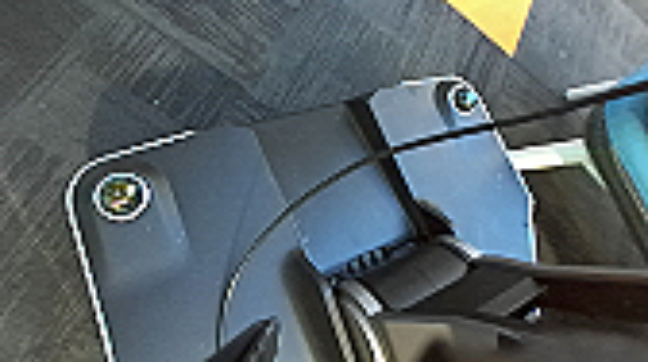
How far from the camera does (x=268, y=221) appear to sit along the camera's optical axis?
17.64 inches

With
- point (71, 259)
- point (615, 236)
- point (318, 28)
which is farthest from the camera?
point (615, 236)

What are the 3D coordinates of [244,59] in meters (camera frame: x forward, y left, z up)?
(0.768, 0.166, 0.292)

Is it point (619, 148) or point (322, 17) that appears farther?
point (322, 17)

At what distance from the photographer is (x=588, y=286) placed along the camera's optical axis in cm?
25.6

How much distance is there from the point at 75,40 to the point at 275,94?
0.390 meters

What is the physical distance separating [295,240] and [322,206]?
77 millimetres

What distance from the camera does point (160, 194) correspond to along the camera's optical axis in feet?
1.376

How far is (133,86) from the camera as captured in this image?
2.196 ft

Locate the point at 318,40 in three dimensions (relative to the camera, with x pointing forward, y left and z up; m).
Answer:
(0.852, 0.003, 0.372)

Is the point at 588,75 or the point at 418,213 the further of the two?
the point at 588,75

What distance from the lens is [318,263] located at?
480 millimetres

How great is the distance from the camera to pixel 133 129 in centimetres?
65.9

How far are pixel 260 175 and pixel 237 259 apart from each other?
114 millimetres

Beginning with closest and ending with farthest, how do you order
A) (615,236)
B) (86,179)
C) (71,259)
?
(86,179)
(71,259)
(615,236)

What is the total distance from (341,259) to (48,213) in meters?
0.509

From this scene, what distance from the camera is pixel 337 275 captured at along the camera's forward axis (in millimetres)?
479

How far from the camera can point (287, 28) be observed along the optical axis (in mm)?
822

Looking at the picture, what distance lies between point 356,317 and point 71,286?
0.511 meters

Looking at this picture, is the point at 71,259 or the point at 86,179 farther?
the point at 71,259

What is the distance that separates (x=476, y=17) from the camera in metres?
1.075

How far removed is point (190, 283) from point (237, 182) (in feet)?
0.442

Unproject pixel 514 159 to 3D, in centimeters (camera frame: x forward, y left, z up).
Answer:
(85.7, -48.6, 7.7)
